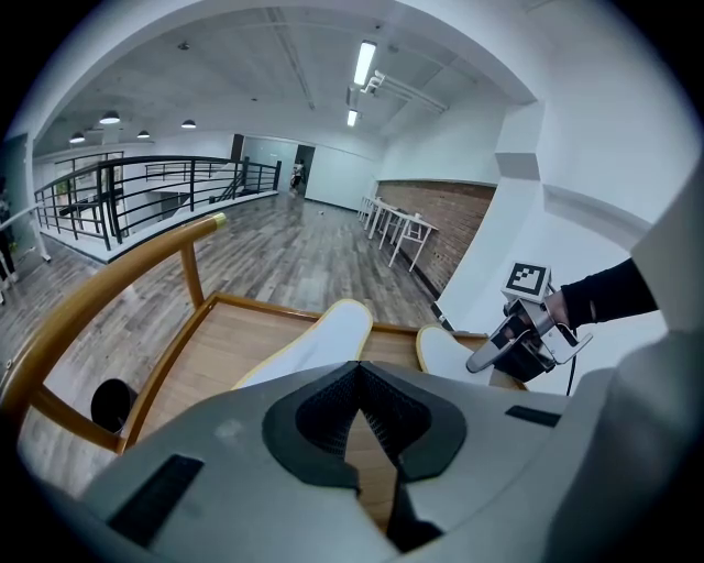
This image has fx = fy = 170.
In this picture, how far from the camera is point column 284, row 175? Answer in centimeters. Estimated at 475.5 centimeters.
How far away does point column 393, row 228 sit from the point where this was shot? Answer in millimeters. 3607 millimeters from the camera.
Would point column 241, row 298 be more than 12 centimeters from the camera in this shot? yep
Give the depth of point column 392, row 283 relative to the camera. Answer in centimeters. Roughly 200.4 centimeters from the viewpoint.
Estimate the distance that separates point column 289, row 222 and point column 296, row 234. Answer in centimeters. They're about 62.2 centimeters apart.
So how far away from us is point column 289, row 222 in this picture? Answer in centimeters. Looks like 287.9 centimeters.
